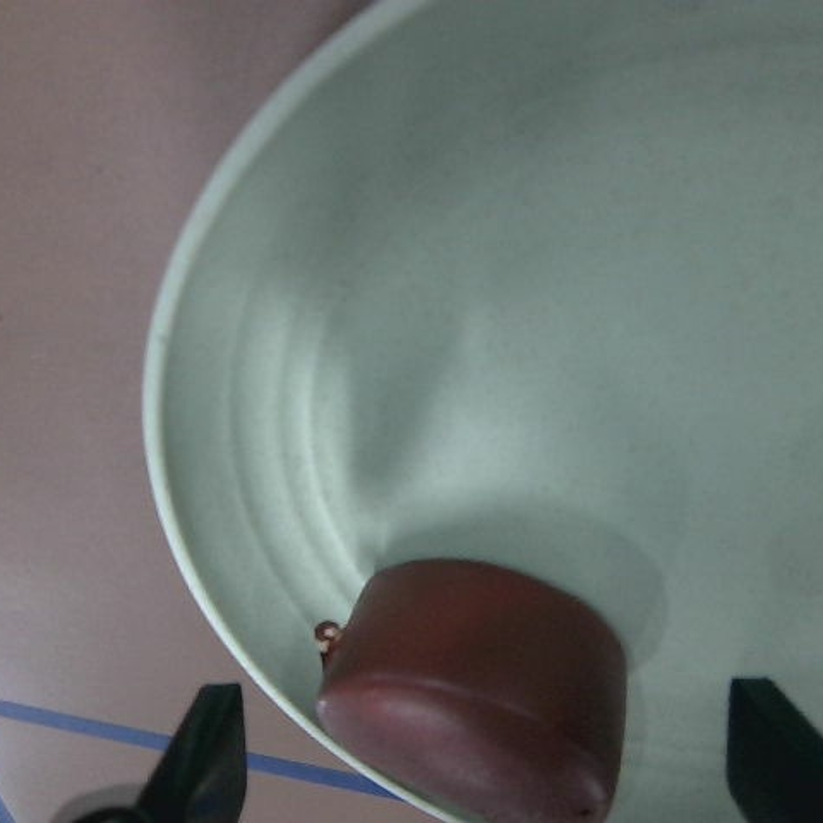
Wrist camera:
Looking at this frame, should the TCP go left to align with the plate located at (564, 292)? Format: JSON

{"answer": false}

